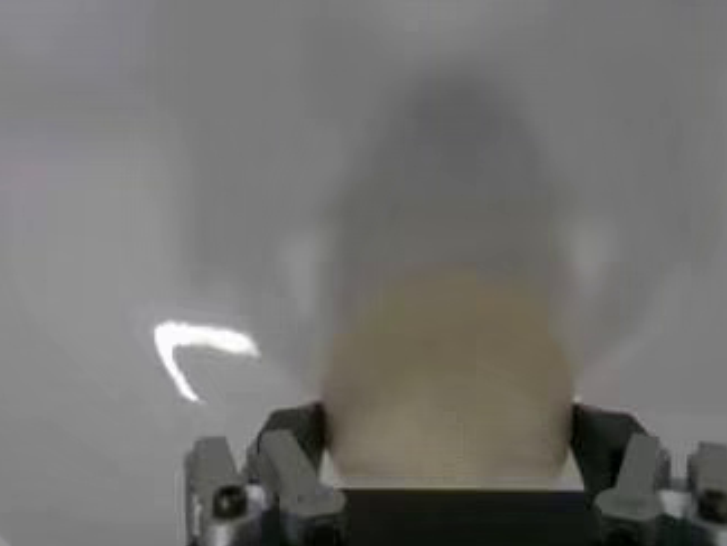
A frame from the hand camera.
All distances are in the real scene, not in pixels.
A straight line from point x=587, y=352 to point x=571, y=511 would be 9.8 cm long.
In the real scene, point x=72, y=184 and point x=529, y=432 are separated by 16.1 cm, point to point.
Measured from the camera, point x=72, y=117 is 23.2 cm away.
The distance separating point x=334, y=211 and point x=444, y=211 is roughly 3.6 cm.
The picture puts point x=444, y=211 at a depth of 24.0 cm.
